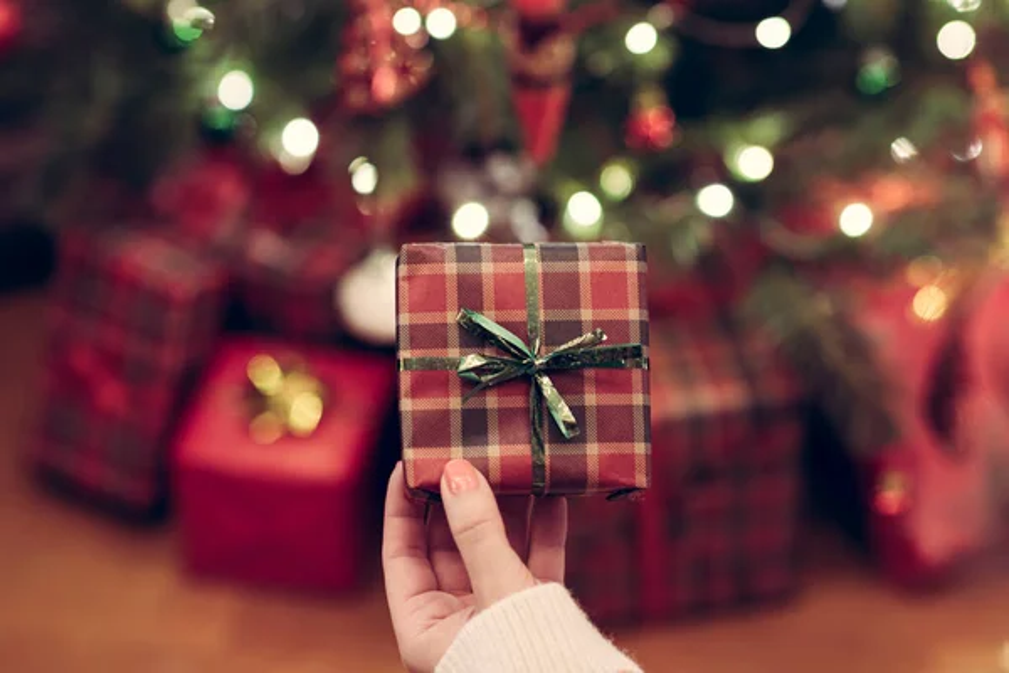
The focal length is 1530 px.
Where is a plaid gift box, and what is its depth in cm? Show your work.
Pixel: (702, 487)
Edge pixels: (648, 618), (759, 339)
Size in pixels = sqrt((759 - 648)**2 + (618 - 339)**2) = 300 px
Actual size ~ 27.0 cm
Depth = focal length * actual size / size in pixels = 1530 * 27.0 / 300 = 137.7 cm
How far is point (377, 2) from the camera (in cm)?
121.3
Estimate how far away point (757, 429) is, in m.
1.36
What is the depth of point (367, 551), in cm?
144.2
